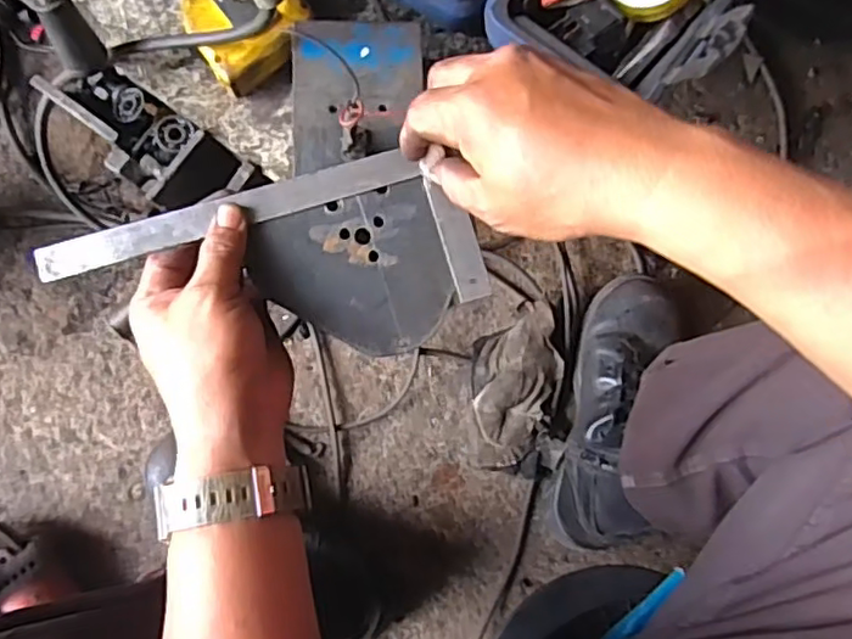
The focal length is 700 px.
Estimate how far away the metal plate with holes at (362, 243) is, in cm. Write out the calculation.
Endpoints: (319, 22), (362, 354)
True size ≈ 19.9 cm
Size in pixels = sqrt((362 - 319)^2 + (354 - 22)^2) = 335 px
Depth = focal length * true size / size in pixels = 700 * 19.9 / 335 = 41.6 cm
